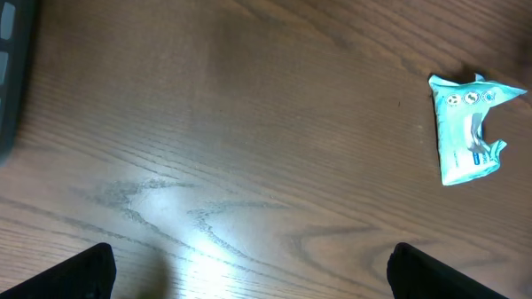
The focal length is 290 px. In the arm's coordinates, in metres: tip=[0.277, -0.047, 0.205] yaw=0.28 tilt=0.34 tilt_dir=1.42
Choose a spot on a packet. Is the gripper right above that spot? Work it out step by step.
Packet: pixel (470, 160)
Spot straight below the gripper: (220, 159)
Gap right in the picture ≈ 0.284 m
Gap up in the picture ≈ -0.001 m
Picture right, in the arm's axes = (cos(yaw), sin(yaw)) = (cos(0.28), sin(0.28)) = (0.961, 0.276)
Picture up, in the arm's axes = (-sin(yaw), cos(yaw)) = (-0.276, 0.961)
Move = gap right * picture right + gap up * picture up = 0.284 * (0.961, 0.276) + (-0.001) * (-0.276, 0.961) = (0.273, 0.077) m
New position = tip + move = (0.277, -0.047) + (0.273, 0.077) = (0.550, 0.030) m
Length of the move = sqrt(0.273^2 + 0.077^2) = 0.284 m
Lined up (within 0.02 m)? 0.284 >= 0.02, so no
